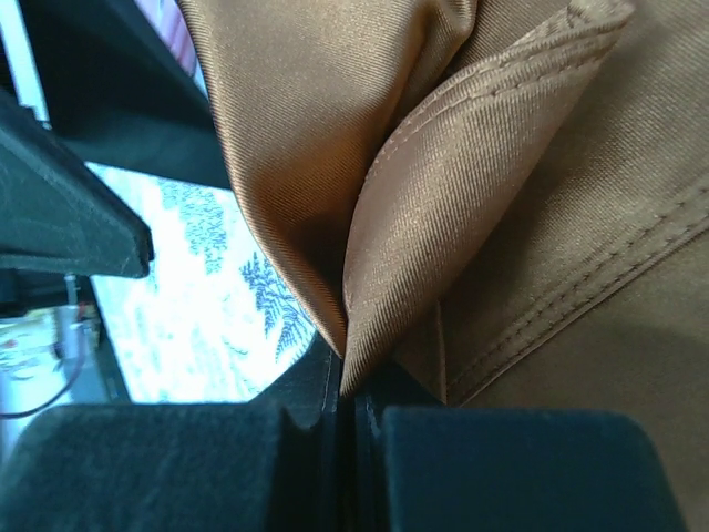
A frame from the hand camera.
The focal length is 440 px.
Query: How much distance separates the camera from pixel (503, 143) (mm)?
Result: Roughly 80 mm.
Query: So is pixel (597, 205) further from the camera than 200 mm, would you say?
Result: no
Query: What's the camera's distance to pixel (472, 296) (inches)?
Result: 4.7 in from the camera.
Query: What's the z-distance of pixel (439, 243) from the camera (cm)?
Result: I'd say 8.6 cm.
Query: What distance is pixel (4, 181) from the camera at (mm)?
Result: Around 83 mm.
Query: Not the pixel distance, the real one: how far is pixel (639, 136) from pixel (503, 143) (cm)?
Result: The distance is about 3.1 cm.
